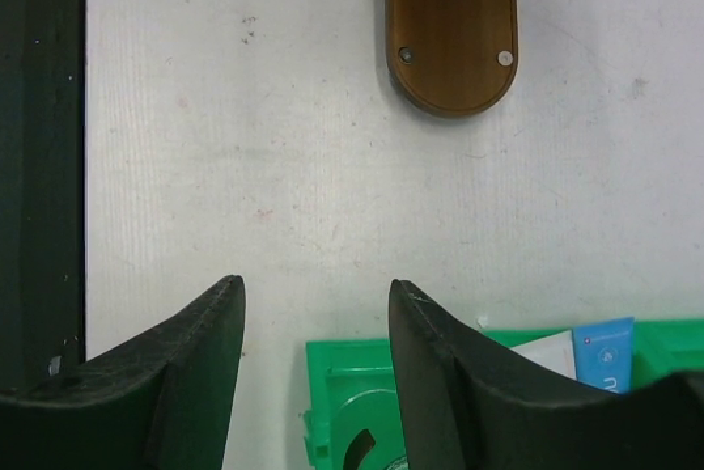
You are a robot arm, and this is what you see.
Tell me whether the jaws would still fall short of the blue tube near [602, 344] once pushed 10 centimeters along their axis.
No
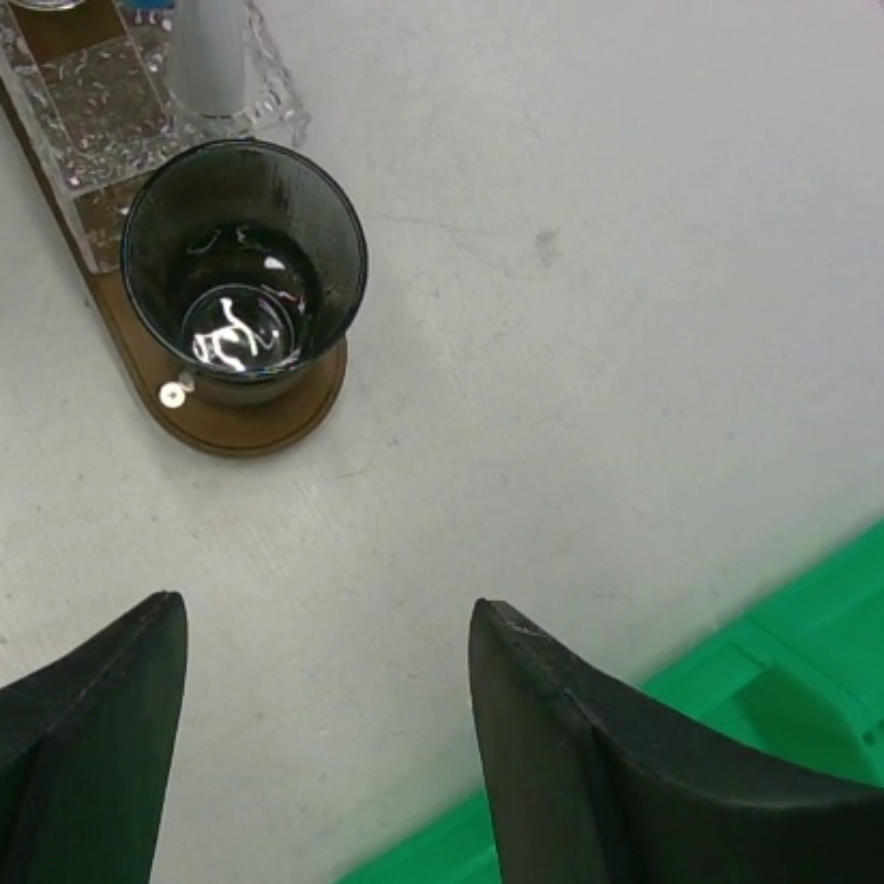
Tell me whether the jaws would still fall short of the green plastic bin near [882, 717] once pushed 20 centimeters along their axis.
No
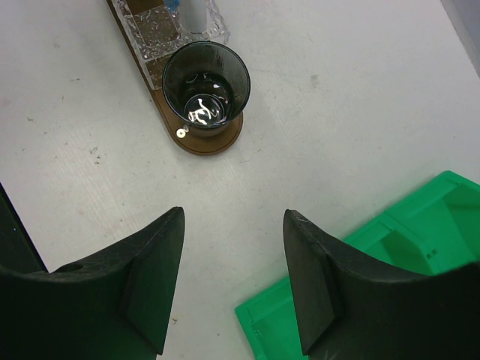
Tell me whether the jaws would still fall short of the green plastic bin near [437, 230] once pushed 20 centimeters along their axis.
No
